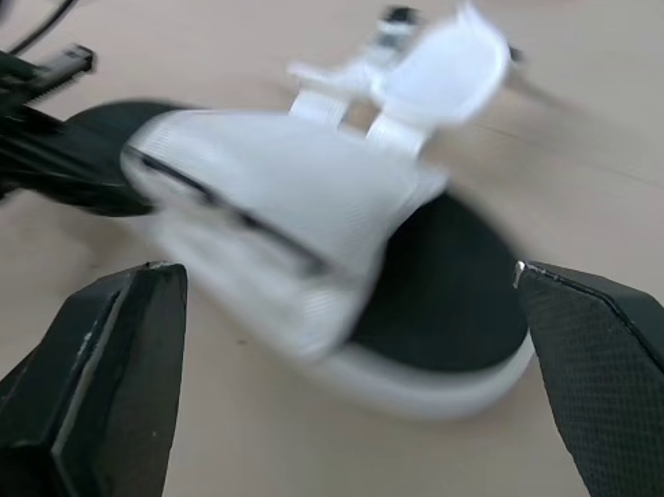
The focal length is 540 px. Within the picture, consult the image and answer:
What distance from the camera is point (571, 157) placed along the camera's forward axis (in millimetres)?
260

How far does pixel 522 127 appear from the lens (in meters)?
0.28

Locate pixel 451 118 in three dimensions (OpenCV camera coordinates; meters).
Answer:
(0.057, -0.062, 0.259)

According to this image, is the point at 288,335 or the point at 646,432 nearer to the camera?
the point at 646,432

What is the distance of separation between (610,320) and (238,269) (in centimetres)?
13.0

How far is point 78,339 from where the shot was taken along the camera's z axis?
0.212 feet

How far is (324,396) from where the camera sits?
0.17 metres

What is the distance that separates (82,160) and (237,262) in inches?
3.49

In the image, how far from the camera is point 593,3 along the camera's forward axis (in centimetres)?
37.4

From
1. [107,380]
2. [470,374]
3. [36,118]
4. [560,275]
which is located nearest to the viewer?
[107,380]

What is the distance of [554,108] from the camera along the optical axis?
0.955 feet

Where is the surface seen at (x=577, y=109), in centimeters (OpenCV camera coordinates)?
(12.8, -7.3, 28.8)

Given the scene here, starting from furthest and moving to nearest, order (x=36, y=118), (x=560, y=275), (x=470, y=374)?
(x=36, y=118), (x=470, y=374), (x=560, y=275)

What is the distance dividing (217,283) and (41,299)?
100 millimetres

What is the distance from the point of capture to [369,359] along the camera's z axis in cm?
17.6

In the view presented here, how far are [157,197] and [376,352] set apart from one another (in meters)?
0.10

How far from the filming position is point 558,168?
10.06 inches

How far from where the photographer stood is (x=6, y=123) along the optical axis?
21.4cm

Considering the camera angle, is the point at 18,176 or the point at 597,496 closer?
the point at 597,496

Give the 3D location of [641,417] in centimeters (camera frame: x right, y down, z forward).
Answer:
(3.8, 2.1, 6.9)

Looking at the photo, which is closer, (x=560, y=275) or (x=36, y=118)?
(x=560, y=275)

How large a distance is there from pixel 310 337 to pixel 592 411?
106 millimetres

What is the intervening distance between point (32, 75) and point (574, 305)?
0.766 feet
